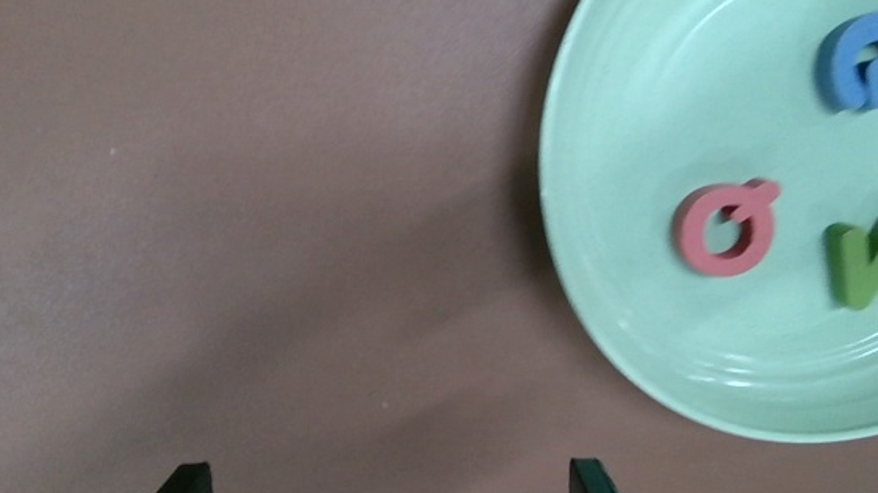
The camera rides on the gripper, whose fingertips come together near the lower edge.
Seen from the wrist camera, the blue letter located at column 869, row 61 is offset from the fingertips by 16 cm right.
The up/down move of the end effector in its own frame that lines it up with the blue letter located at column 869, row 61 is 12 cm up.
